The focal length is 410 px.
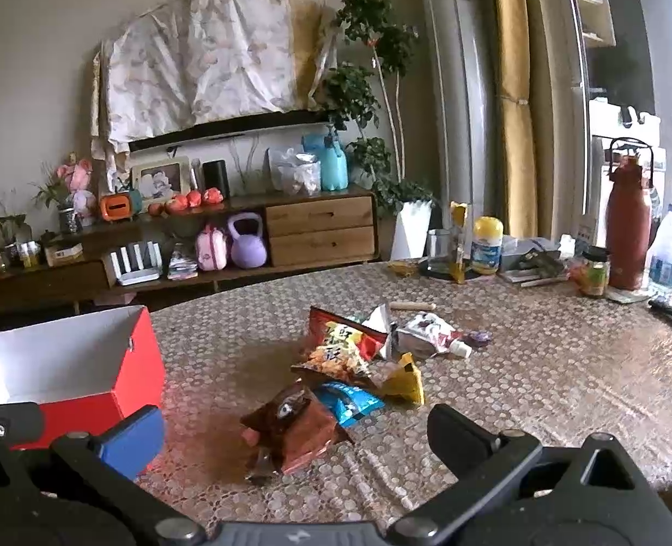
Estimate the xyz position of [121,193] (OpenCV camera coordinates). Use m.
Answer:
(-1.049, -0.419, 1.805)

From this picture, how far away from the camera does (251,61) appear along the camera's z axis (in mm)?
1786

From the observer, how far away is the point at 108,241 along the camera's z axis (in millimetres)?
1857

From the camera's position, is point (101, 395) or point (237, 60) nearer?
point (101, 395)

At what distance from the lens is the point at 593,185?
5.274ft

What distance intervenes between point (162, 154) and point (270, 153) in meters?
0.58

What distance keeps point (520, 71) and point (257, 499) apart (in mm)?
1948

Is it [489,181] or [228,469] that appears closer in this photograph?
[228,469]

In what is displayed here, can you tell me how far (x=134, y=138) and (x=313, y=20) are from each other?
1.10 metres

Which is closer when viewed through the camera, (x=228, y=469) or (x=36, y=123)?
(x=228, y=469)

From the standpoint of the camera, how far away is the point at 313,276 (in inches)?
33.69

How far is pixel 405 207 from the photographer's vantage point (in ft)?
6.24

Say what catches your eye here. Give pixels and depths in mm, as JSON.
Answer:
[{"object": "brown-red packet", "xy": [296, 428], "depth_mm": 352}, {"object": "empty red cardboard box", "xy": [122, 400], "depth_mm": 324}, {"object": "dark red flask", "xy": [629, 220], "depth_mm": 648}, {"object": "table", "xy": [547, 384], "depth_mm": 446}, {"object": "white pouch", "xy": [427, 332], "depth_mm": 533}, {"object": "red chip bag", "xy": [343, 343], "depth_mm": 473}]

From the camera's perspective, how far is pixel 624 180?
64.2 centimetres

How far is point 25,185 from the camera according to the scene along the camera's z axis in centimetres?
184.4

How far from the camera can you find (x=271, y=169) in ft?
6.85

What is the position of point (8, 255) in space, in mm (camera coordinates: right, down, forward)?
(-1873, -154, 1799)

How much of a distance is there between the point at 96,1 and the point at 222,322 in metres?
2.17
